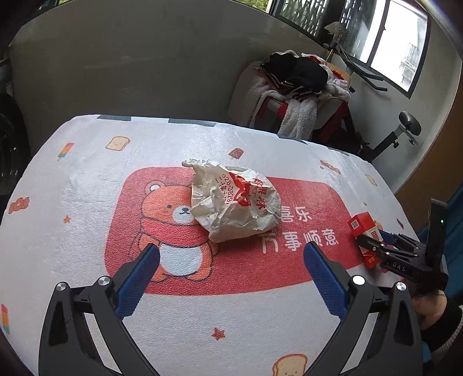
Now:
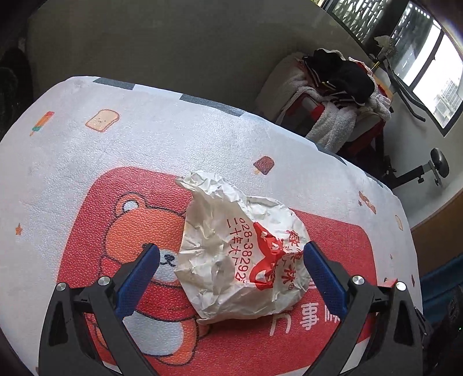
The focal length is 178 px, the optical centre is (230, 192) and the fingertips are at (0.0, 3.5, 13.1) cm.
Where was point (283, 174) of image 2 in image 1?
[251, 157]
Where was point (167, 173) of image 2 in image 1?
[173, 166]
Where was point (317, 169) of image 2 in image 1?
[279, 150]
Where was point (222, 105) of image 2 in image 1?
[199, 121]
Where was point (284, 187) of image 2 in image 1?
[252, 164]
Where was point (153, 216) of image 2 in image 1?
[171, 190]
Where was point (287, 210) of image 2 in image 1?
[253, 171]
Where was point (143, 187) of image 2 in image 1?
[160, 176]
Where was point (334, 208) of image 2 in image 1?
[296, 172]
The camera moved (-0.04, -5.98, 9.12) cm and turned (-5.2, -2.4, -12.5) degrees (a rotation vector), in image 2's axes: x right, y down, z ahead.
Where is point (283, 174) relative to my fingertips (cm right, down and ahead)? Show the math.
Match in image 1: (251, 157)
Lens distortion: small
Without the rotation = (251, 157) rotated by (5.2, 2.4, 12.5) degrees = (268, 146)
Shift in y = 146 - 174 = -28 px
Pixels from centre = 146 - 192 = -46 px
Depth = (focal length * move down - pixels from centre * move ahead) / shift = (178 * (-5.98) - (-46) * 9.12) / (-28) = (-1064.44 - (-419.52)) / (-28) = -644.92 / (-28) = 23.0 cm
Right of the camera: about 7.0 cm
Down from the camera: about -2.4 cm
Offset = (right, down, depth) - fingertips = (7.0, -2.4, 23.0) - (0.0, 3.5, 13.1) = (7.0, -5.9, 9.9) cm
Between the fingers? no
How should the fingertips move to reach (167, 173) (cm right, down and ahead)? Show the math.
Match in image 1: (173, 166)
Lens distortion: small
Without the rotation = (173, 166) rotated by (5.2, 2.4, 12.5) degrees = (189, 139)
Shift in y = 139 - 173 = -34 px
Pixels from centre = 139 - 192 = -53 px
Depth = (focal length * move down - pixels from centre * move ahead) / shift = (178 * (-5.98) - (-53) * 9.12) / (-34) = (-1064.44 - (-483.36)) / (-34) = -581.08 / (-34) = 17.1 cm
Right of the camera: about -6.3 cm
Down from the camera: about -1.9 cm
Offset = (right, down, depth) - fingertips = (-6.3, -1.9, 17.1) - (0.0, 3.5, 13.1) = (-6.3, -5.4, 4.0) cm
Between the fingers? no
